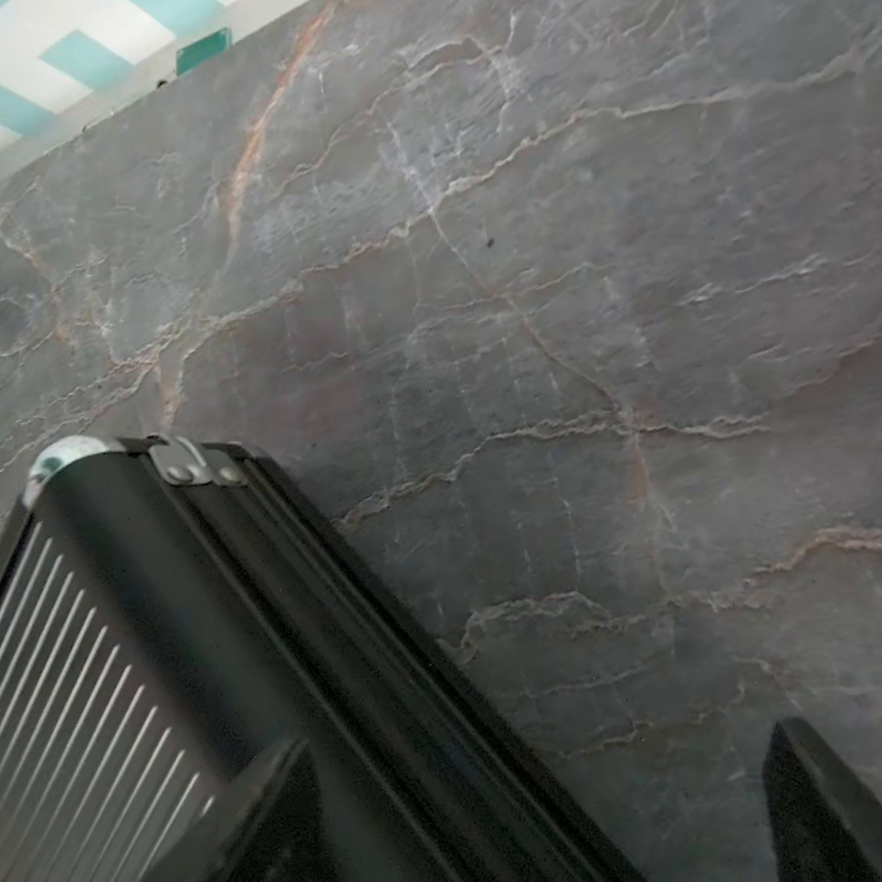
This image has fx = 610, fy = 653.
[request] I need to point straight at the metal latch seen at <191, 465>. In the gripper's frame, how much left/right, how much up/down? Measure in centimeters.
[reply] In the gripper's own frame, pointing the fingers straight at the metal latch seen at <191, 465> calls for a shift of 7.8 cm left and 2.0 cm up.
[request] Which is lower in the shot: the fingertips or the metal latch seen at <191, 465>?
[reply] The fingertips are lower in the shot.
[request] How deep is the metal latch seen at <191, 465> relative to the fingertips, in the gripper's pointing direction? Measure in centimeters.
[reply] 6.0 cm ahead.
